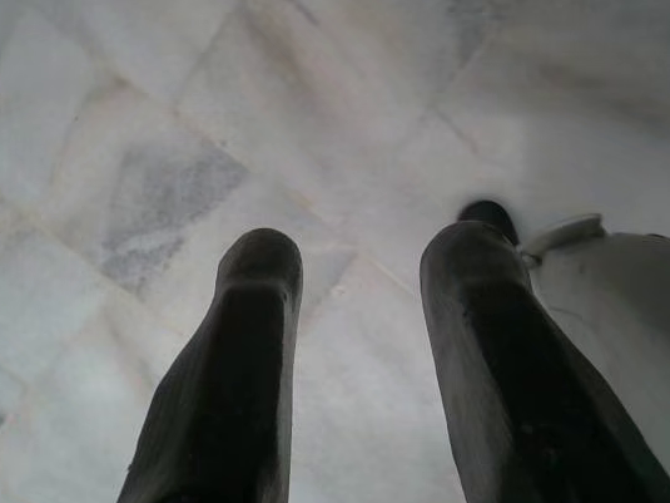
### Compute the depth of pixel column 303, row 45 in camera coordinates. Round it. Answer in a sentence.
Relative to the camera, pixel column 303, row 45 sits at a depth of 24 in.

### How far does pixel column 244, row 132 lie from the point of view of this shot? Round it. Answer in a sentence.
The distance between the lens and pixel column 244, row 132 is 25 in.

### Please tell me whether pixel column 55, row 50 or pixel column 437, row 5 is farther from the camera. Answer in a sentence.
When pixel column 55, row 50 and pixel column 437, row 5 are compared by camera distance, the farther is pixel column 55, row 50.

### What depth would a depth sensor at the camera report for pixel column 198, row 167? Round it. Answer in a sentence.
Pixel column 198, row 167 sits 26 in from the camera.

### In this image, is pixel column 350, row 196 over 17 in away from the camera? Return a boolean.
true

